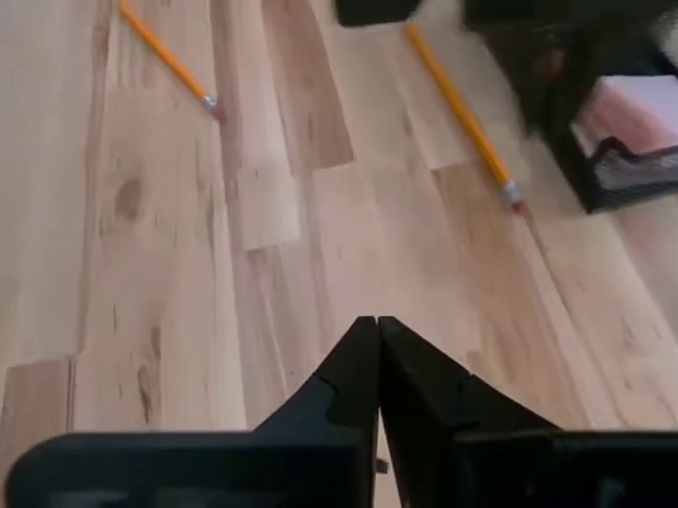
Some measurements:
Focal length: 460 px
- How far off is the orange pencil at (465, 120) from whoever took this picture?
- I'd say 303 mm.
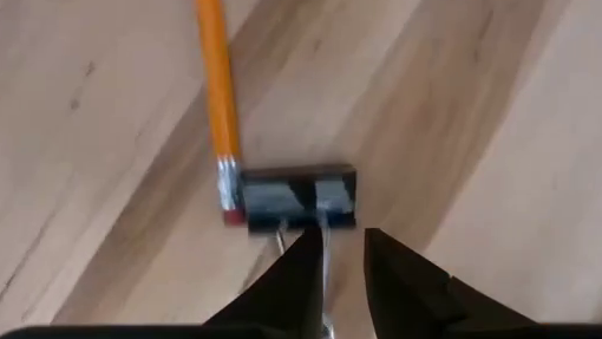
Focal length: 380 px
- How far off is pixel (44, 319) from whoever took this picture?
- I'd say 113 mm.
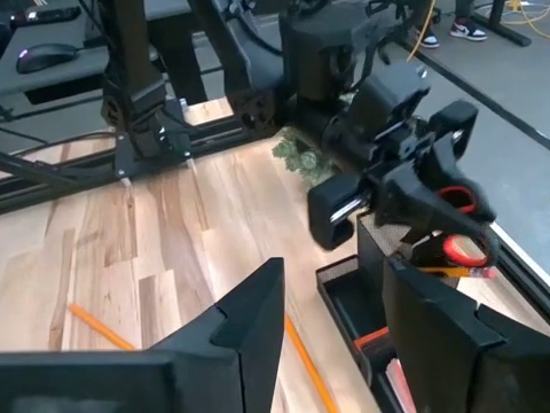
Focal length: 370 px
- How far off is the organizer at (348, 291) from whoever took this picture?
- I'd say 406 mm.
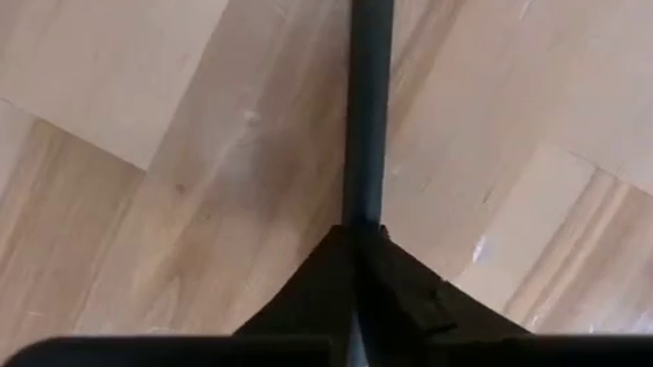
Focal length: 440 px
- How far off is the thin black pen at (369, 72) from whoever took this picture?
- I'd say 105 mm.
